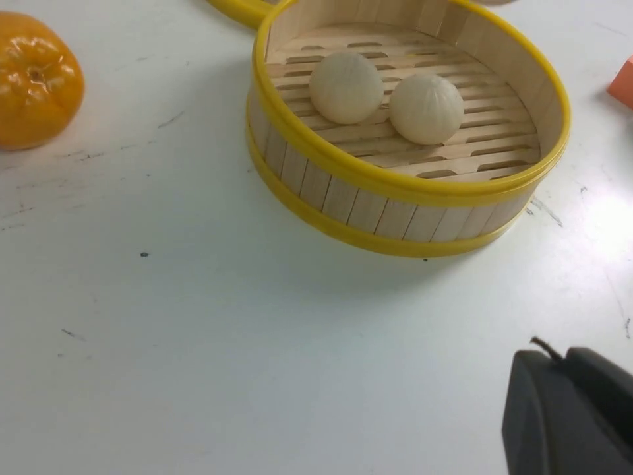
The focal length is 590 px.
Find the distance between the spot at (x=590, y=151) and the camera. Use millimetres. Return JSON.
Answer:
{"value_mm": 506}
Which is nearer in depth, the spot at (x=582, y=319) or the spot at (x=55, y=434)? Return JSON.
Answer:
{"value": "spot at (x=55, y=434)"}
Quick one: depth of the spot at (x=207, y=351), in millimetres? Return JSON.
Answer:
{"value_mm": 326}
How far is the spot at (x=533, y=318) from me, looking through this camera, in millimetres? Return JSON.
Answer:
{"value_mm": 384}
